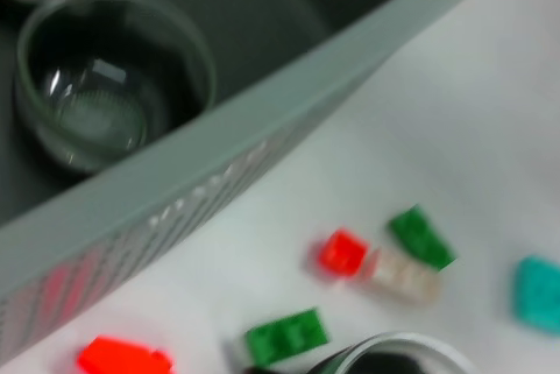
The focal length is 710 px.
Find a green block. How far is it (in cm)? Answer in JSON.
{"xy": [288, 337], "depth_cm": 28.9}
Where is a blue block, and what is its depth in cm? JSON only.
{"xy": [550, 293], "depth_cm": 34.0}
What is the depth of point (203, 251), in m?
0.305
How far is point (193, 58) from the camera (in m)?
0.292
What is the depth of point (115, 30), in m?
0.298
